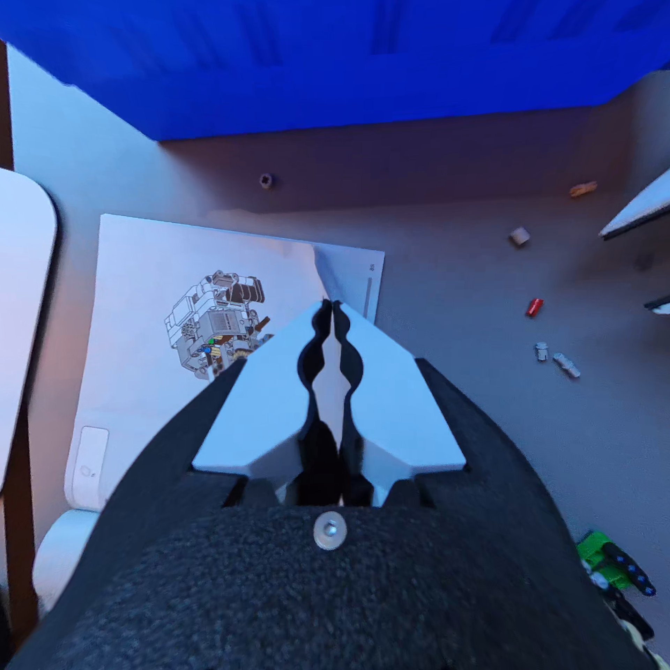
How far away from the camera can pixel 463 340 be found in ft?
0.566

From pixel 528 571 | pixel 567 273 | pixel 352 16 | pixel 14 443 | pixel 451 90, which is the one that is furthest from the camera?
pixel 14 443

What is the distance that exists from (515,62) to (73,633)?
0.220 meters

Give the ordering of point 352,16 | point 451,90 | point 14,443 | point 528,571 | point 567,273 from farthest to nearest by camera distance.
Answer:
point 14,443, point 567,273, point 451,90, point 352,16, point 528,571

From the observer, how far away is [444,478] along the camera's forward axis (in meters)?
0.062

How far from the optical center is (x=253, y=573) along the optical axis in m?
0.045

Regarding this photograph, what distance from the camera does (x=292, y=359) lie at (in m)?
0.096

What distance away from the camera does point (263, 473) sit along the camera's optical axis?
64 millimetres

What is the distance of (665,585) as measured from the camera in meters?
0.177

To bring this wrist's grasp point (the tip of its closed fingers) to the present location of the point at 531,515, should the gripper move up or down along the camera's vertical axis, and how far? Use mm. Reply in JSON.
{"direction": "down", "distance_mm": 50}

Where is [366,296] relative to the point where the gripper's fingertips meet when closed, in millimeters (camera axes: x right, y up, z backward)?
(20, 9, -20)

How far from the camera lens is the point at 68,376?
7.23 inches

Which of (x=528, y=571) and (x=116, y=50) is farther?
(x=116, y=50)

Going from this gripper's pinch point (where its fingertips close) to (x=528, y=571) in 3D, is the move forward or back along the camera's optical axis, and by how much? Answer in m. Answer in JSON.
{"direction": "back", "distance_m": 0.108}

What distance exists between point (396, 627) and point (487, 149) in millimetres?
211

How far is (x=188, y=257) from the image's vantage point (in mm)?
174

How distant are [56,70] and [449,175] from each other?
188mm

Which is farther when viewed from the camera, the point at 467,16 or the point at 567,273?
the point at 567,273

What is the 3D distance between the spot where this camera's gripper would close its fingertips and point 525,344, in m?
0.119

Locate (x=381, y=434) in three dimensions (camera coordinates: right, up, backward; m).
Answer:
(0.012, -0.025, -0.071)

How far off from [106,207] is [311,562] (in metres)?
0.223

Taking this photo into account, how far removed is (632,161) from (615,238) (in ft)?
0.144

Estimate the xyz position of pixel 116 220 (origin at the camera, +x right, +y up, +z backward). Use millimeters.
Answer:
(-136, 71, -176)

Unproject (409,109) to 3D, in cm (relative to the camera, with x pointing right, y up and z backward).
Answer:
(4.1, 12.4, -15.5)

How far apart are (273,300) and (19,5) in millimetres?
133

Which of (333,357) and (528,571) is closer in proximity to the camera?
(528,571)

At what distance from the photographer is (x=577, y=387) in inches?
6.75
